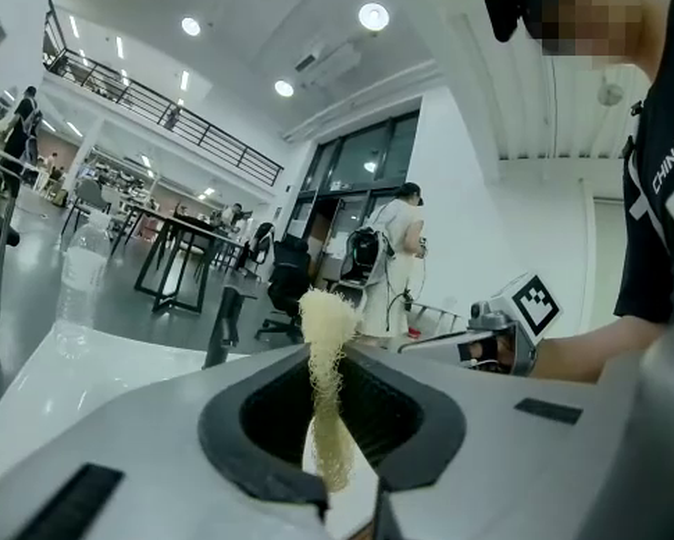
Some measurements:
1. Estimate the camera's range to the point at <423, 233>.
273.5 cm.
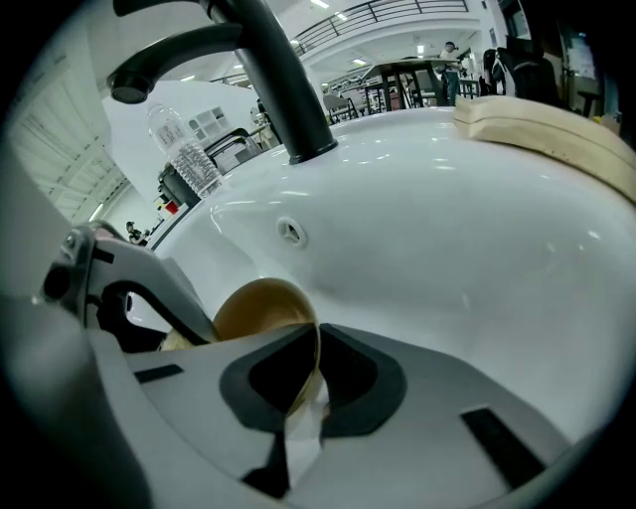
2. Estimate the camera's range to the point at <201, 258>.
19.0 cm.
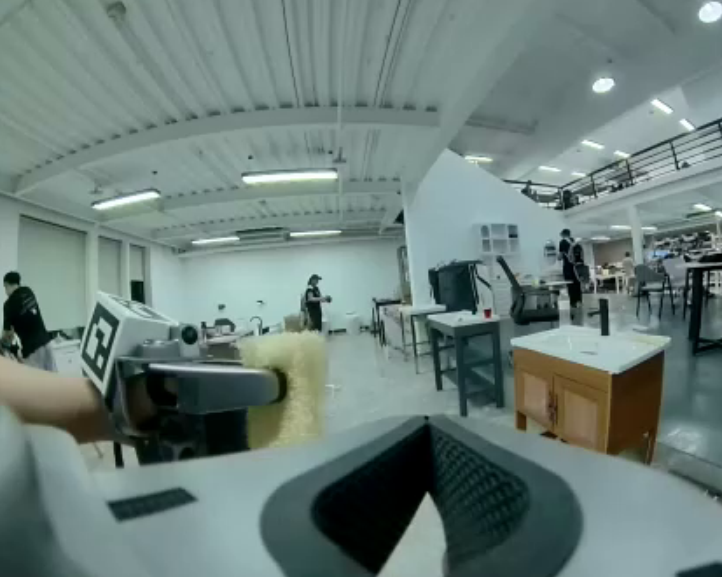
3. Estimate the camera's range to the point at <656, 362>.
57.8 cm.
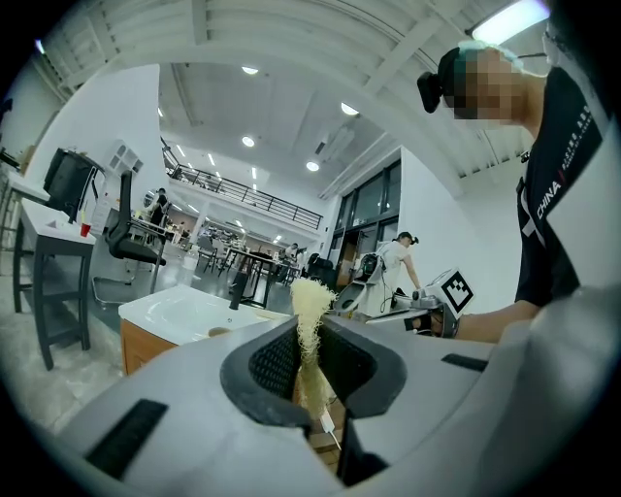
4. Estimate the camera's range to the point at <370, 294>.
150.0 cm.
